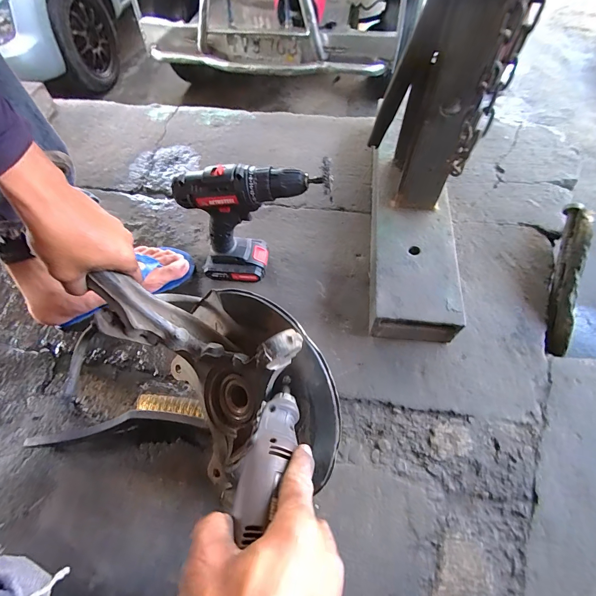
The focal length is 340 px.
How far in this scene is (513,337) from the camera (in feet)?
1.745

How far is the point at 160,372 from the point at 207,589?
403 mm

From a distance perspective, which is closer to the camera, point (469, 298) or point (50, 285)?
point (50, 285)

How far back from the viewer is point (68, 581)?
1.268 ft

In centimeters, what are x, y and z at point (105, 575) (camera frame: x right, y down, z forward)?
(-22.3, 32.2, 39.2)

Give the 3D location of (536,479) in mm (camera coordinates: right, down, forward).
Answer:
(304, 231, 431)

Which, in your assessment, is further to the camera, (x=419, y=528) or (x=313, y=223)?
(x=313, y=223)

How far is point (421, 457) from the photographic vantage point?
0.448 metres

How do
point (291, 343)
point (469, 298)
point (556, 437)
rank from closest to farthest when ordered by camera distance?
point (291, 343)
point (556, 437)
point (469, 298)

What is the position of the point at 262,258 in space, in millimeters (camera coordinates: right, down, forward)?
(-62, -69, 594)

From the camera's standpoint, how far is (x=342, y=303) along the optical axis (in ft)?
1.898

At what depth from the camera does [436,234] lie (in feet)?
1.843

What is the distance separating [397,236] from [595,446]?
393 mm

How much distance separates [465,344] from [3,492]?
679 mm

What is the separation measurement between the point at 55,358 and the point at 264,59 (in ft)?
6.299

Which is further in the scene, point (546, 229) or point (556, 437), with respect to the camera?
point (546, 229)

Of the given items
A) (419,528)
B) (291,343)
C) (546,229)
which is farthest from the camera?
(546,229)

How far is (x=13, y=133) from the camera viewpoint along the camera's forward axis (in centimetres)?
28.5

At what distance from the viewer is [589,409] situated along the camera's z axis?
18.63 inches

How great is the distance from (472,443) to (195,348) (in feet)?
1.256

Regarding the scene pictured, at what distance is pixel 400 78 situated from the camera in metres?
0.568

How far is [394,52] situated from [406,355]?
1.830m

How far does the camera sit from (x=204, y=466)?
1.474 feet
